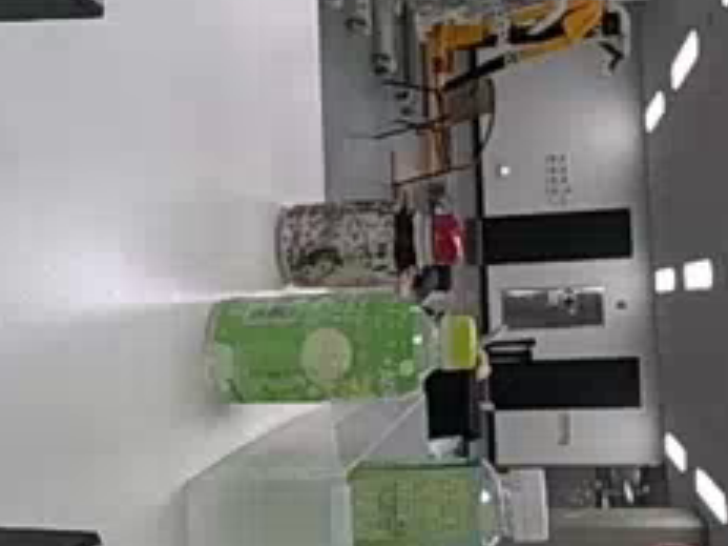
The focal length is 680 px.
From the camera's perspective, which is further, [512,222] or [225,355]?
[512,222]

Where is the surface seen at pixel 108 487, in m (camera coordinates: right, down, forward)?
(-0.110, 0.093, 0.308)

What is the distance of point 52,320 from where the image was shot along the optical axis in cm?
28.0

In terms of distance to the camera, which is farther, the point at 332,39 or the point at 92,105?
the point at 332,39

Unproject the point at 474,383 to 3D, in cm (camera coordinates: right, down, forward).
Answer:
(26.4, 26.2, 160.0)

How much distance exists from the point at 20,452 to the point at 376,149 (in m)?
4.30

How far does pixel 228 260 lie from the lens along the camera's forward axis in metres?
0.43

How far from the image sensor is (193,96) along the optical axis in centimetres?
40.3

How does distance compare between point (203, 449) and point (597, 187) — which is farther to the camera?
point (597, 187)

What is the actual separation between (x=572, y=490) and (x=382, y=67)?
590.0 cm

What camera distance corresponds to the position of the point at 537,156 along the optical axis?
7.61 metres

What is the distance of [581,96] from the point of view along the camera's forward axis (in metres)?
7.46

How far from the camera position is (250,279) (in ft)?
1.52

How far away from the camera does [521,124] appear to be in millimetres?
7635

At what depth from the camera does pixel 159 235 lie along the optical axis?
1.174ft

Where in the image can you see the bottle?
(417, 509)

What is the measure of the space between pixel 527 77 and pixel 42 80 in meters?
7.85

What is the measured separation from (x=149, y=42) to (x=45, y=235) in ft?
0.43
